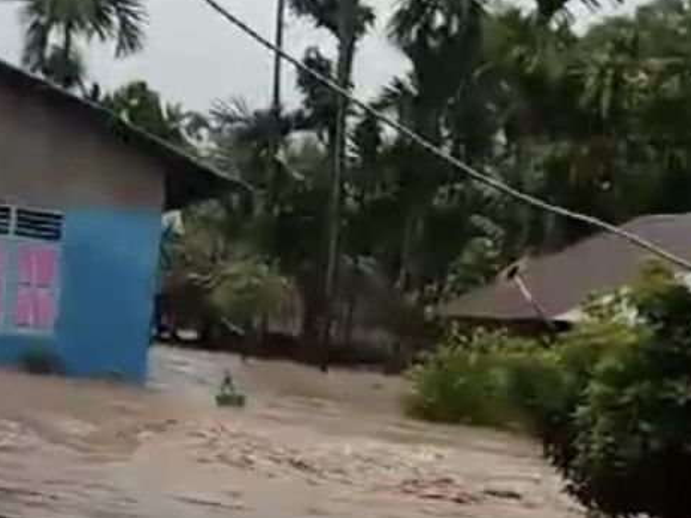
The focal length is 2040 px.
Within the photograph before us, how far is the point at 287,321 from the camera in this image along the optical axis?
1824 inches

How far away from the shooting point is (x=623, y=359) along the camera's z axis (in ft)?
41.7

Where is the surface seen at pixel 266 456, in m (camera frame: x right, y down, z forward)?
(-0.80, 2.00, 20.66)

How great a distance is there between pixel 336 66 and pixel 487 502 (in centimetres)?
2607

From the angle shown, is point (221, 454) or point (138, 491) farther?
point (221, 454)

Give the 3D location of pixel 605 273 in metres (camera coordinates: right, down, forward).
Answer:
(4.44, 0.25, 34.97)

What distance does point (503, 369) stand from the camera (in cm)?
1957

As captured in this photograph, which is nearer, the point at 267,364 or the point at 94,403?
the point at 94,403

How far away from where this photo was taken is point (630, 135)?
33712 millimetres

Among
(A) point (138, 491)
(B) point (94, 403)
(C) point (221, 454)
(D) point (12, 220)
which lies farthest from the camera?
(D) point (12, 220)

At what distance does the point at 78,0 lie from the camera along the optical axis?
40.7 meters

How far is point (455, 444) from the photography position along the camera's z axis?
25.0 metres

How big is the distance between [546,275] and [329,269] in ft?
24.6

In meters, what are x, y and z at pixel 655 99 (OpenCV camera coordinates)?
(3.51, -1.81, 23.11)

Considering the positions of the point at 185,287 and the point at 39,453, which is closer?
the point at 39,453

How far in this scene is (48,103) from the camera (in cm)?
2872

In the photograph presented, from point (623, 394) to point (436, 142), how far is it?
3139 centimetres

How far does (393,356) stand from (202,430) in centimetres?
2275

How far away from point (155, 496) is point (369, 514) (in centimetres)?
173

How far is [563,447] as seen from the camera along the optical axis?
43.6 feet

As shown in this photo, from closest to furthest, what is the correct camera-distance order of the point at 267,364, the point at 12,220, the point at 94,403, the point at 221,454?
the point at 221,454
the point at 94,403
the point at 12,220
the point at 267,364

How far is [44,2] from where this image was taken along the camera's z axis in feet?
134

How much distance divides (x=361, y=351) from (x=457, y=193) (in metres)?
4.70
